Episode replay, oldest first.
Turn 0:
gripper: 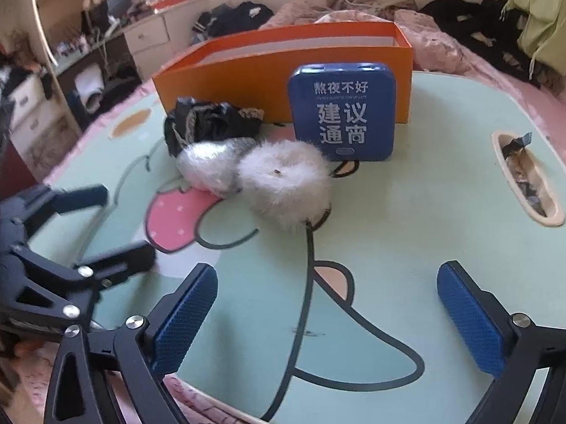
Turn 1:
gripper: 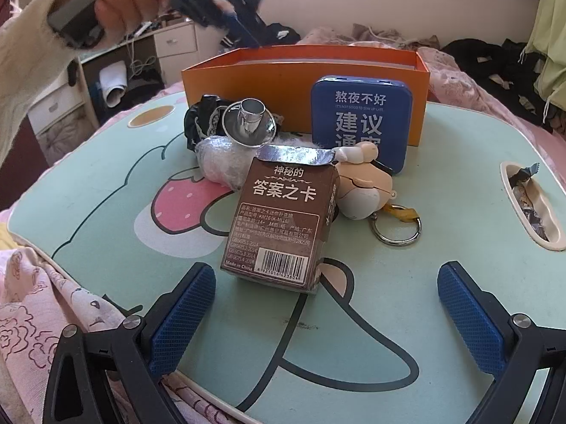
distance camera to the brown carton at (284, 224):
11 centimeters.
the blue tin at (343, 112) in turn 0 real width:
7 centimeters.
